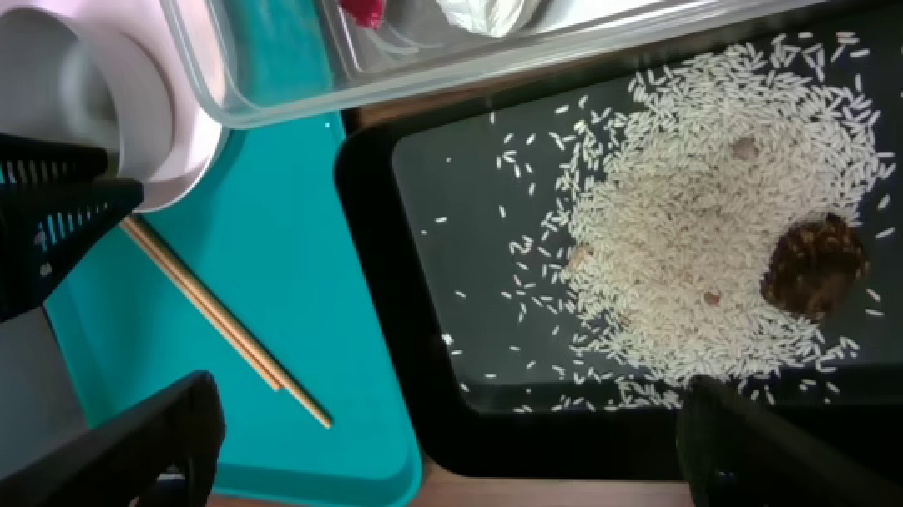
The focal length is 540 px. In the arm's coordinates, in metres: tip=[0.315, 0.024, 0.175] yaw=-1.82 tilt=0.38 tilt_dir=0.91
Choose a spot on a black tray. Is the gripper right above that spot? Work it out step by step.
Black tray: at (895, 426)
Spot straight below the gripper: (578, 180)
Offset right in the image ~ 0.143 m
Offset up in the image ~ -0.094 m
Image right, in the arm's axes = (cos(yaw), sin(yaw)) = (cos(-1.82), sin(-1.82)) = (-0.247, -0.969)
Image up, in the arm's axes = (-sin(yaw), cos(yaw)) = (0.969, -0.247)
Move = offset right * image right + offset up * image up = 0.143 * (-0.247, -0.969) + (-0.094) * (0.969, -0.247) = (-0.126, -0.115) m
Target = tip + move = (0.315, 0.024) + (-0.126, -0.115) = (0.189, -0.091) m
Distance to move = sqrt((-0.126)**2 + (-0.115)**2) = 0.171 m
Lined up (within 0.02 m)? 0.171 >= 0.02, so no
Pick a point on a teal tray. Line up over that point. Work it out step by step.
Teal tray: at (257, 232)
Spot straight below the gripper: (578, 180)
Offset right in the image ~ -0.194 m
Offset up in the image ~ -0.052 m
Image right, in the arm's axes = (cos(yaw), sin(yaw)) = (cos(-1.82), sin(-1.82)) = (-0.247, -0.969)
Image up, in the arm's axes = (-sin(yaw), cos(yaw)) = (0.969, -0.247)
Move = offset right * image right + offset up * image up = -0.194 * (-0.247, -0.969) + (-0.052) * (0.969, -0.247) = (-0.002, 0.201) m
Target = tip + move = (0.315, 0.024) + (-0.002, 0.201) = (0.313, 0.225) m
Distance to move = sqrt((-0.002)**2 + 0.201**2) = 0.201 m
Already lined up (within 0.02 m)? 0.201 >= 0.02, so no
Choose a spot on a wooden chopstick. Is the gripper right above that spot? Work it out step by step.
Wooden chopstick: at (142, 234)
Spot straight below the gripper: (578, 180)
Offset right in the image ~ -0.287 m
Offset up in the image ~ -0.064 m
Image right, in the arm's axes = (cos(yaw), sin(yaw)) = (cos(-1.82), sin(-1.82)) = (-0.247, -0.969)
Image up, in the arm's axes = (-sin(yaw), cos(yaw)) = (0.969, -0.247)
Move = offset right * image right + offset up * image up = -0.287 * (-0.247, -0.969) + (-0.064) * (0.969, -0.247) = (0.009, 0.294) m
Target = tip + move = (0.315, 0.024) + (0.009, 0.294) = (0.324, 0.318) m
Distance to move = sqrt(0.009**2 + 0.294**2) = 0.294 m
Lined up (within 0.02 m)? 0.294 >= 0.02, so no
